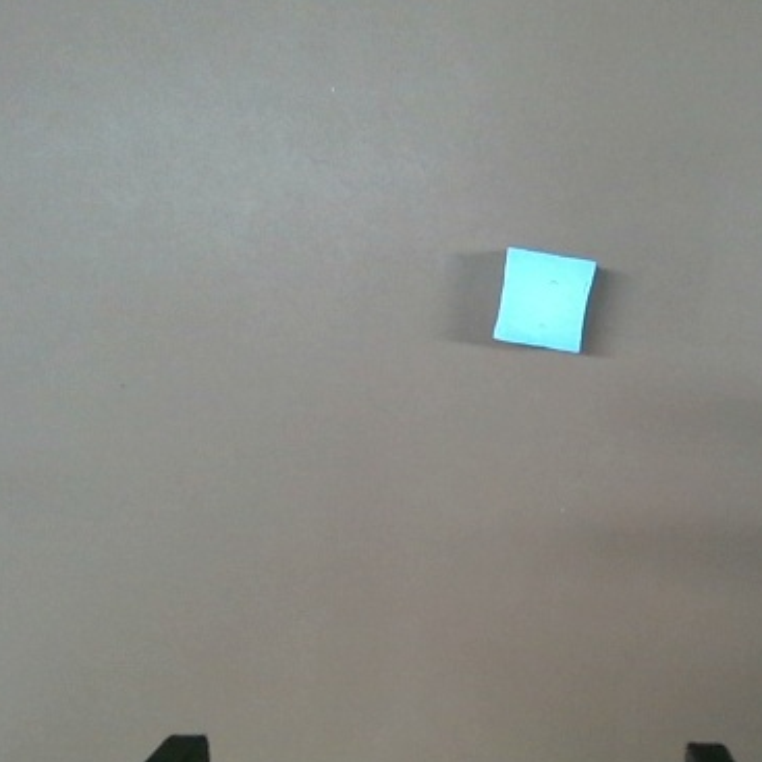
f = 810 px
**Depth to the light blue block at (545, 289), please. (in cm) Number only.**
53.9

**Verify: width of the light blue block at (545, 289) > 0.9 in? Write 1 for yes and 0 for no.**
1

